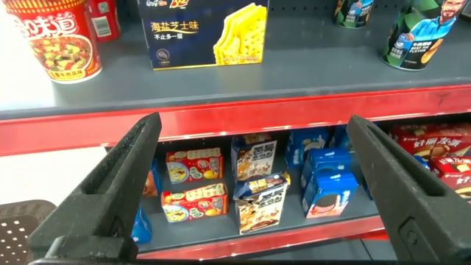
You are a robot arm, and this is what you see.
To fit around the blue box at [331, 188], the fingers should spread 117 millimetres.
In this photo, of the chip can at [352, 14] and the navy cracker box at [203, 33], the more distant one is the chip can.
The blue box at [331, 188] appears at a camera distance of 532 millimetres.
